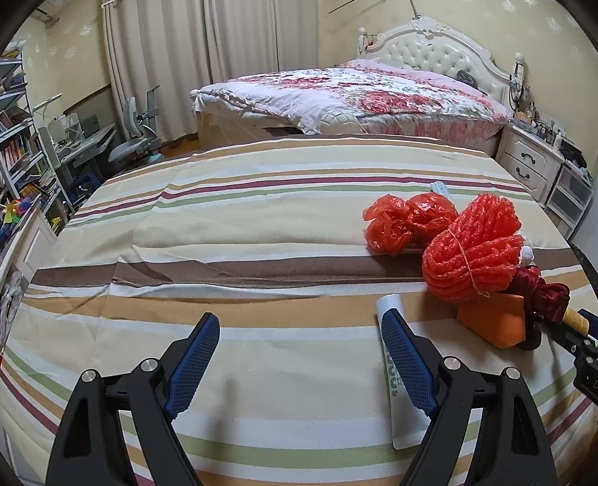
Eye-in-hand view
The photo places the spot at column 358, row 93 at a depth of 61.1 cm.
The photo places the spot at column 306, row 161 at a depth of 30.2 cm.
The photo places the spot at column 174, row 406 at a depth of 5.6 cm.
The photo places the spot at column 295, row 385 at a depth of 11.8 cm.
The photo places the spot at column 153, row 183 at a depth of 31.0 cm.
